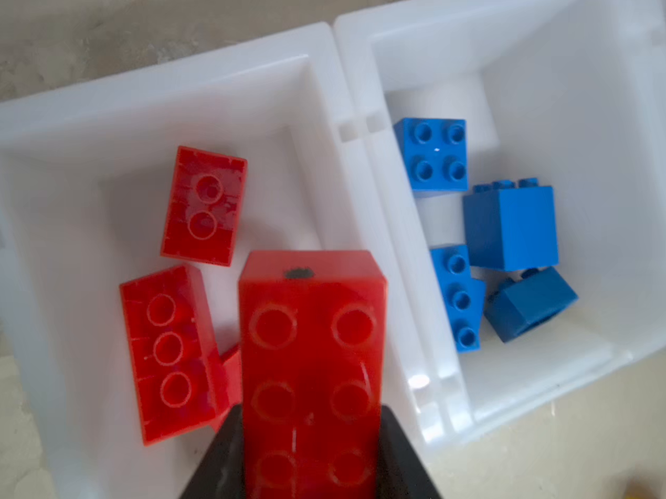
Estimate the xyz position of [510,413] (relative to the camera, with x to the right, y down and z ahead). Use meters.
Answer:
(0.084, 0.073, 0.179)

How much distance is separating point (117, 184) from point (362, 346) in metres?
0.15

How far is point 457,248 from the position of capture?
0.17 metres

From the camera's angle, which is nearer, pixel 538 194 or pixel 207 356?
pixel 207 356

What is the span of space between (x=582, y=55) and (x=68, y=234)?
0.22 metres

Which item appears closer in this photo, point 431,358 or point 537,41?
point 431,358

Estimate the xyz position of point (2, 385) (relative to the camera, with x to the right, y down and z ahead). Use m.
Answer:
(-0.161, 0.062, 0.168)

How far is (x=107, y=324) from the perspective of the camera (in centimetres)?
14.0

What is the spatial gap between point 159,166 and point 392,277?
129 millimetres

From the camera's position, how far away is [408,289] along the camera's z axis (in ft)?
0.41

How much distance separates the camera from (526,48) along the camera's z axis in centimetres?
17.6

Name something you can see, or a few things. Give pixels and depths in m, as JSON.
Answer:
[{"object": "long red brick", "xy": [312, 357], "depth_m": 0.079}]

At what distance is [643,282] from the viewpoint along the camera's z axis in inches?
6.41

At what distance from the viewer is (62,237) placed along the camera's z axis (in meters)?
0.12

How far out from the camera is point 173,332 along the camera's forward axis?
15.7 centimetres

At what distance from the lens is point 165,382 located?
0.15 m

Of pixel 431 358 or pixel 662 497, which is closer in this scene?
pixel 431 358

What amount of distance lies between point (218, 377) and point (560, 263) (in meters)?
0.19
